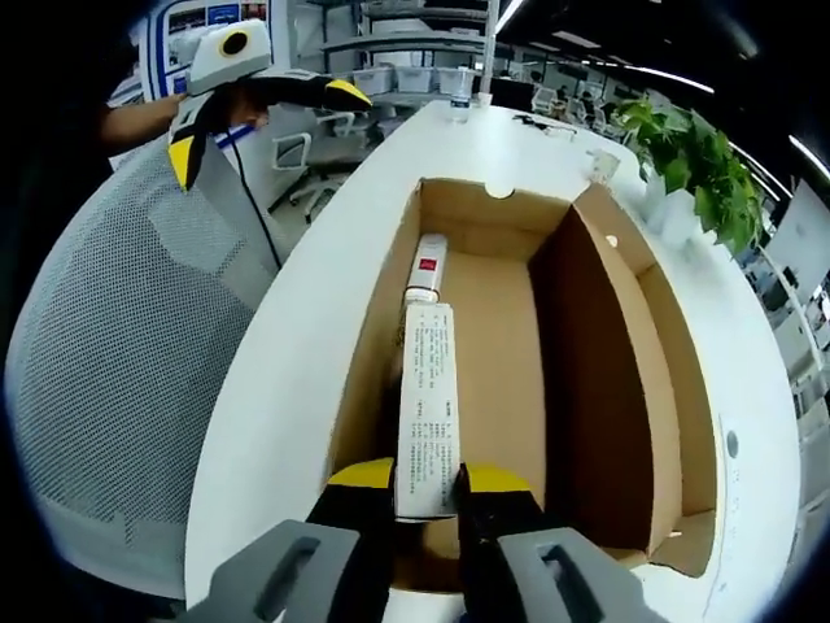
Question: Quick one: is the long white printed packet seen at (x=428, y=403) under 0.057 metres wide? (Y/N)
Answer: Y

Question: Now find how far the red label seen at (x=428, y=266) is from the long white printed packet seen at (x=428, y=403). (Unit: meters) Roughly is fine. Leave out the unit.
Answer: 0.15

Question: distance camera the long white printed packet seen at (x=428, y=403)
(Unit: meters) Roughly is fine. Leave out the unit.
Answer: 0.12

